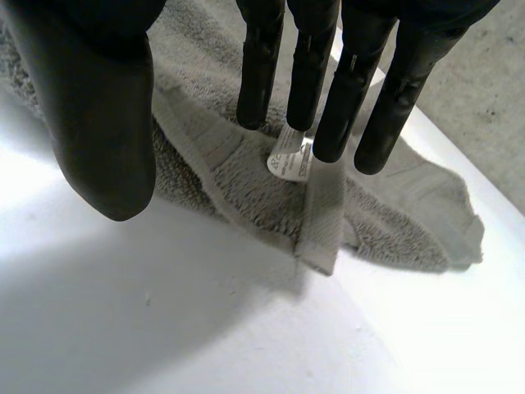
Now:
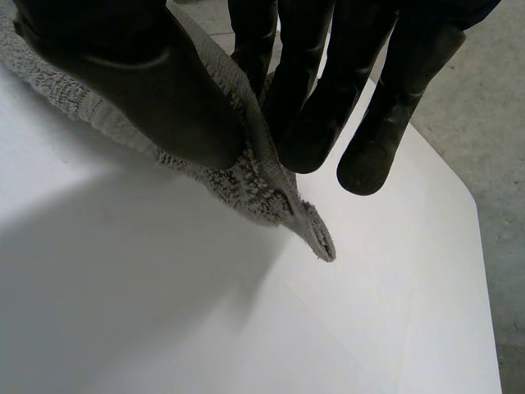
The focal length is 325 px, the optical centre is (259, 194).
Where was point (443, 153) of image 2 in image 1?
out of view
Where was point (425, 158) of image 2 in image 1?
out of view
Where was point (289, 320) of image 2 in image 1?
out of view
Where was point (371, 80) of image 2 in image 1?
[510, 202]
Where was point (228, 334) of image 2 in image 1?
out of view
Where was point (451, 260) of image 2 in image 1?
out of view
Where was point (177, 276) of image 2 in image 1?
out of view
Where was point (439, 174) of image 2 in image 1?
out of view
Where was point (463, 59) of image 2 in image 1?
out of view
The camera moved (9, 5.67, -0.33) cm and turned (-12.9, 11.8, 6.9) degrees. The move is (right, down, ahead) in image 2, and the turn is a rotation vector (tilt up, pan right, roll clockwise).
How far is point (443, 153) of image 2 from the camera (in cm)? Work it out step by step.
Match in image 1: out of view, so can't triangulate
Depth by eye ≈ 62.6 cm
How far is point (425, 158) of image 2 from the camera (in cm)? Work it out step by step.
Match in image 1: out of view, so can't triangulate
Depth by eye ≈ 56.0 cm
